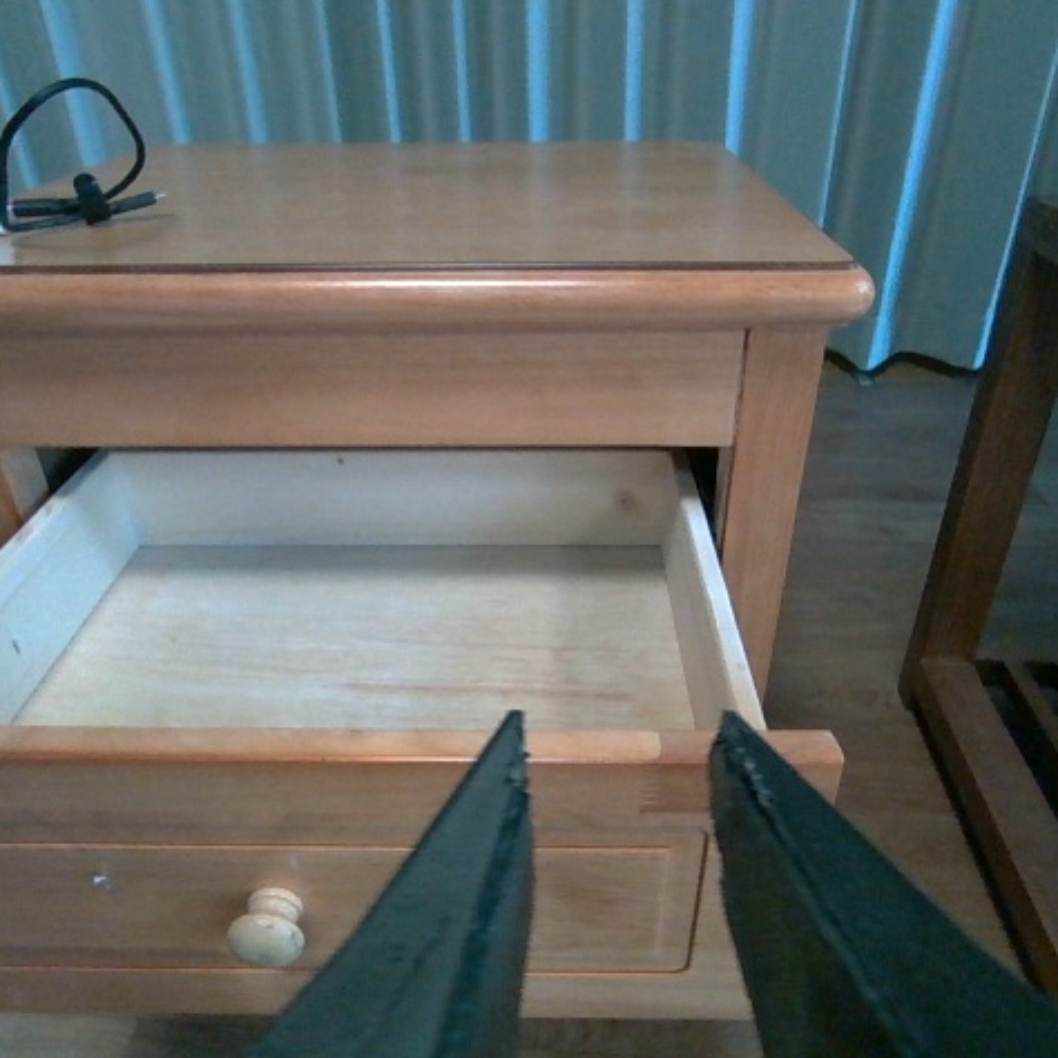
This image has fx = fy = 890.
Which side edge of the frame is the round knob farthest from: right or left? Right
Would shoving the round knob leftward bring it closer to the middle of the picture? No
